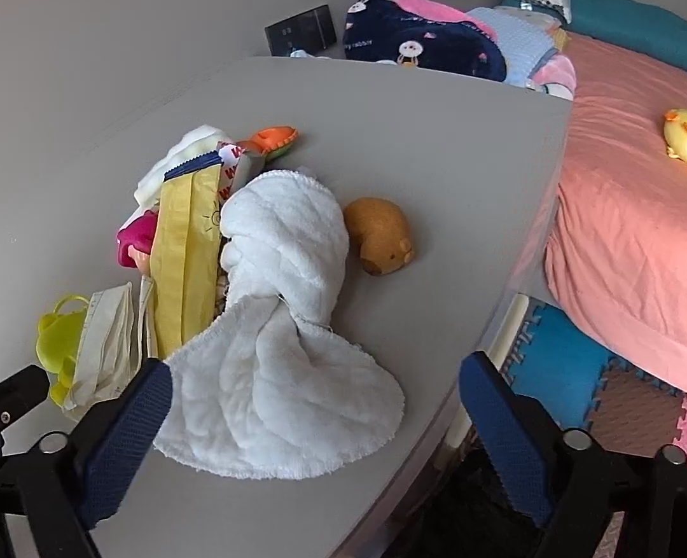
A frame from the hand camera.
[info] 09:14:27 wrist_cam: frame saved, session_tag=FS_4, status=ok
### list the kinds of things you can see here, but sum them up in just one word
household

### Which is the more distant of the towel near (288, 335) and the spot at (597, 276)?
The spot at (597, 276).

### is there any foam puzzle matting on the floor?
yes, beside the bed

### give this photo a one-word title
clutter

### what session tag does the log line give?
it's FS_4

